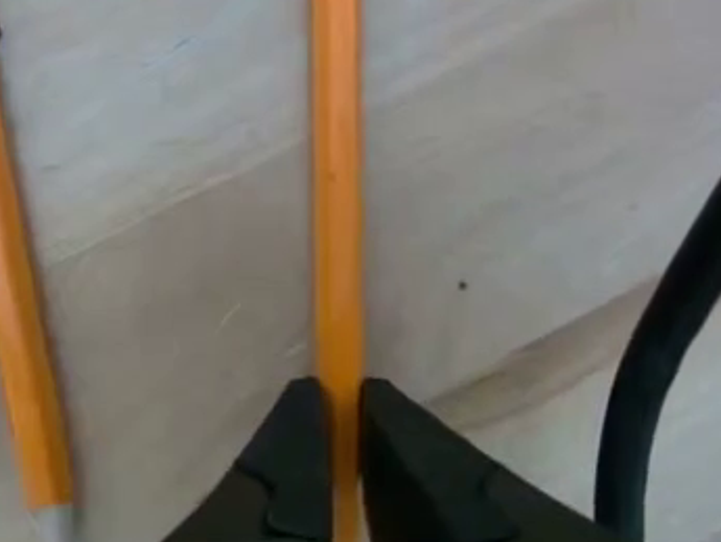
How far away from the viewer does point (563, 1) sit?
10.0cm

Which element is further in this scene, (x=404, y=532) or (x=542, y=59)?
(x=542, y=59)

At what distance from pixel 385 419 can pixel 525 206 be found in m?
0.037

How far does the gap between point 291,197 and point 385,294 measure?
1.9cm

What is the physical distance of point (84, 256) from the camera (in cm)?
8.8

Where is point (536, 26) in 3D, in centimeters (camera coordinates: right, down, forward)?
(2.4, -3.4, 9.9)

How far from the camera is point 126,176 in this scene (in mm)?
88

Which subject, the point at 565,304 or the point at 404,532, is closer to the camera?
the point at 404,532

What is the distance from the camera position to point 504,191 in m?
0.100

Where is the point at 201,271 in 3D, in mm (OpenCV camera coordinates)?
(-22, 0, 91)

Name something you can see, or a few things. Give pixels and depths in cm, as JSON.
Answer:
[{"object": "orange pencil", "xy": [333, 174], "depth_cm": 9.3}]

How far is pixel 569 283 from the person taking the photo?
103mm

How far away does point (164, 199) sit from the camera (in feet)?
0.294

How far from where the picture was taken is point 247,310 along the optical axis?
0.093 meters

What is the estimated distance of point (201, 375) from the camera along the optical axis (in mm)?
92

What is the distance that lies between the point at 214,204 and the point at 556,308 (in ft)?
0.170

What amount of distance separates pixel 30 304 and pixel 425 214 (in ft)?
0.182
